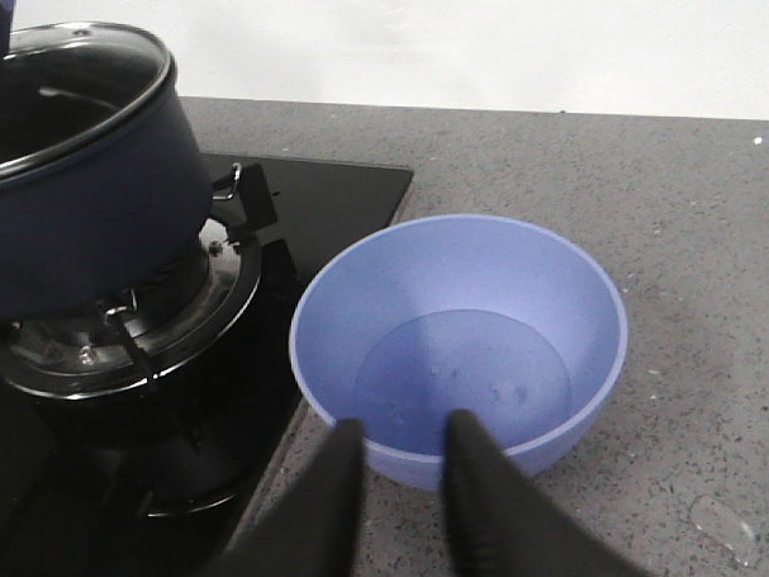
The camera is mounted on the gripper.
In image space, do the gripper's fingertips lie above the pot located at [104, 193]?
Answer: no
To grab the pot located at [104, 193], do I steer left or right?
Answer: left
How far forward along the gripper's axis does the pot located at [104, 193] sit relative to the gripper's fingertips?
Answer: 18.9 cm
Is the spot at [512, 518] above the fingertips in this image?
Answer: no
